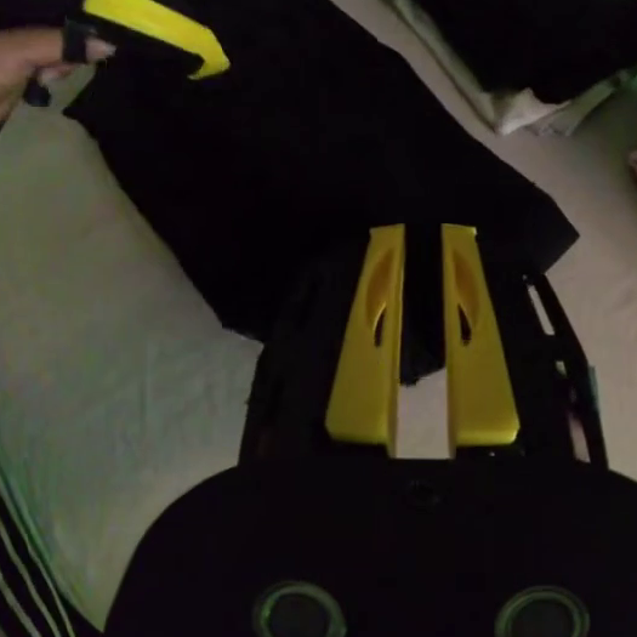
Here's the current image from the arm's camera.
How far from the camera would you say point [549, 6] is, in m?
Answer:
0.17 m
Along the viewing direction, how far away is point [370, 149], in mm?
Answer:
234 mm
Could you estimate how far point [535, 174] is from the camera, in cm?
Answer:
24 cm
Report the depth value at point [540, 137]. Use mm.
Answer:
242 mm
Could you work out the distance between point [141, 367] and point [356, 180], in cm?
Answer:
22 cm
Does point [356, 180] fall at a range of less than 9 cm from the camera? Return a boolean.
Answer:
False
